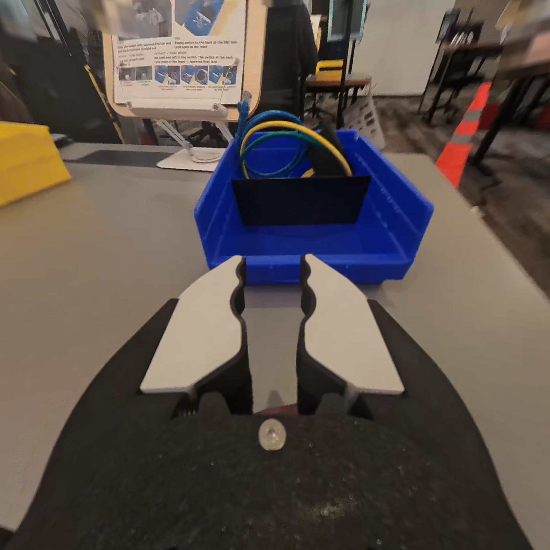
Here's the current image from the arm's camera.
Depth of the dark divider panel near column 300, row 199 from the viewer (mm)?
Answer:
335 millimetres
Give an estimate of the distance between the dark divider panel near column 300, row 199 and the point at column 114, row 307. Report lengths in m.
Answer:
0.273 metres
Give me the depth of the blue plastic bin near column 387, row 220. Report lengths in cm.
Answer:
27.5 centimetres
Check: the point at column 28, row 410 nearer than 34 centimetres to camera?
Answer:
yes
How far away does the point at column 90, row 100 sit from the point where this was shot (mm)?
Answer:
1401 millimetres
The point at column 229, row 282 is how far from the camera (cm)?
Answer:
10.3 centimetres
